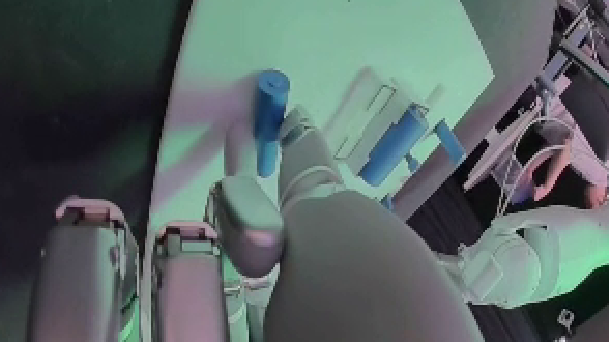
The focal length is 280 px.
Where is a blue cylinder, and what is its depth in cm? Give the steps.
Location: (392, 150)
Endpoints: (364, 180), (421, 114)
Span in the image = √((421 - 364)² + (180 - 114)²) = 87 px
Actual span ≈ 5.8 cm
Distance = focal length · actual span / span in the image = 280 · 5.8 / 87 = 18.7 cm
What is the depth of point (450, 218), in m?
2.019
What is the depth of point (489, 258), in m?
0.322
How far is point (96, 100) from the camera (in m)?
0.083
